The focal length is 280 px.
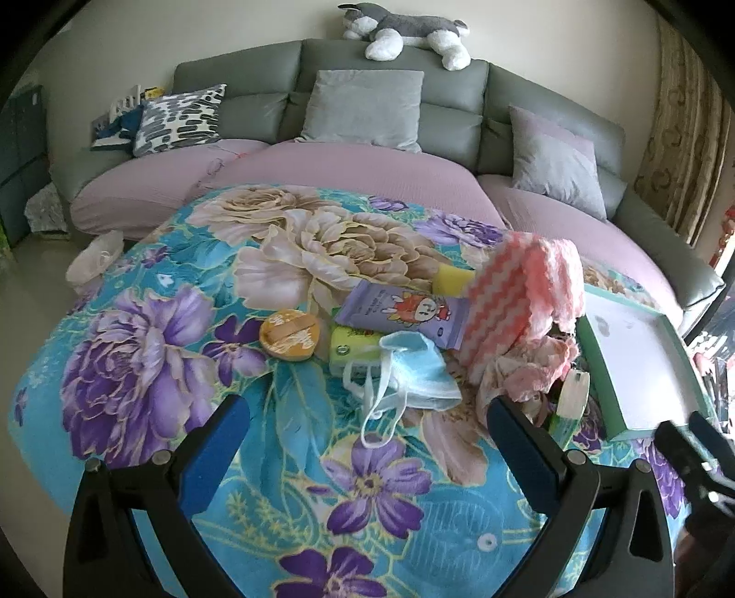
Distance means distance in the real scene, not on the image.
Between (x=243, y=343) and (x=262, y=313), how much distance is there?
3.9 cm

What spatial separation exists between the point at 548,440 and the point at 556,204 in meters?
0.905

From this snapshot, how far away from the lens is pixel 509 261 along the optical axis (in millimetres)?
210

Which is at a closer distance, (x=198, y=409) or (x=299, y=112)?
(x=198, y=409)

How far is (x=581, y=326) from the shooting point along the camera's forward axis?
0.278m

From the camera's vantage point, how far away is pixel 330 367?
0.713 feet

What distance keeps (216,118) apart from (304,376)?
1222mm

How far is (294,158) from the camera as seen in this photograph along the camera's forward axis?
628 millimetres

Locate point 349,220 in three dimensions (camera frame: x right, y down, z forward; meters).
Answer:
(-0.025, -0.141, 0.396)

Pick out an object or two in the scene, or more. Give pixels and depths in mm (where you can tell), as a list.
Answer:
- plush husky (404, 30)
- blue face mask (415, 370): 192 mm
- purple wipes pack (402, 317): 222 mm
- teal shallow box (619, 425)
- patterned cushion (179, 117): 719 mm
- orange puff (289, 329): 229 mm

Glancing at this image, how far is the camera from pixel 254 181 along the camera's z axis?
526 millimetres

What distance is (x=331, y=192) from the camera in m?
0.479

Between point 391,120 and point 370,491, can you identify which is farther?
point 391,120

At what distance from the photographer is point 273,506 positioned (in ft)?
0.470

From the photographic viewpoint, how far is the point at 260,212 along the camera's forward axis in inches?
15.22

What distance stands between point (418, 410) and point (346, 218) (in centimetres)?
29.7

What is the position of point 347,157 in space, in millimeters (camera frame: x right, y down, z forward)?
(-48, -414, 650)
